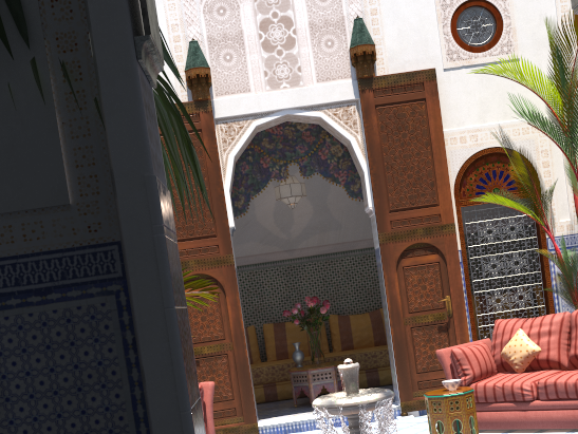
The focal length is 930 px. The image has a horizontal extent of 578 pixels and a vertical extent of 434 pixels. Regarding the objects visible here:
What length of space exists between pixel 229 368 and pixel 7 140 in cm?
466

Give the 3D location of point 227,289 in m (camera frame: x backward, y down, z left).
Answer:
(-6.84, 0.54, 0.45)

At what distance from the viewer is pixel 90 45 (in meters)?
2.36

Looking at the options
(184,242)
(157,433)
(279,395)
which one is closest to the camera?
(157,433)

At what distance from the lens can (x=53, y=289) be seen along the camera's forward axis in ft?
7.55

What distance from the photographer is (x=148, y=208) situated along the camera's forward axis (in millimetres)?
2039

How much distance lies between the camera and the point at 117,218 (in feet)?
7.65

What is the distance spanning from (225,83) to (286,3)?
0.73m

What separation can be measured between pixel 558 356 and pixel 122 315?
414 centimetres

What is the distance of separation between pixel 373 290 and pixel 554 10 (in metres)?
3.25

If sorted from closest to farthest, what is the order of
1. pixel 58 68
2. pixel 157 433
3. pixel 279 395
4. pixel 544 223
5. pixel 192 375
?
1. pixel 157 433
2. pixel 192 375
3. pixel 58 68
4. pixel 544 223
5. pixel 279 395

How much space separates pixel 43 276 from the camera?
2304mm

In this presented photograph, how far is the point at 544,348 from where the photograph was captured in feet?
19.1

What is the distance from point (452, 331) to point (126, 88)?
17.0ft

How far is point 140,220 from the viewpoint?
2036 mm

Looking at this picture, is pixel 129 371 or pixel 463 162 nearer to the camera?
pixel 129 371

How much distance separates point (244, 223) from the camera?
9278 millimetres

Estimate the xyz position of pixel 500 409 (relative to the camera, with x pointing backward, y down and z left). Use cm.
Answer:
(-563, 118, -131)

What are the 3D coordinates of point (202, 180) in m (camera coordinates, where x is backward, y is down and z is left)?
(-2.76, -0.10, 0.25)

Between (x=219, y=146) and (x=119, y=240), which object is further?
(x=219, y=146)

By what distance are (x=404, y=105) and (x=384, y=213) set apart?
0.80m

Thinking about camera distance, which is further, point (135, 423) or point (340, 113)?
point (340, 113)

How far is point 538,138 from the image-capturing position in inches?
278
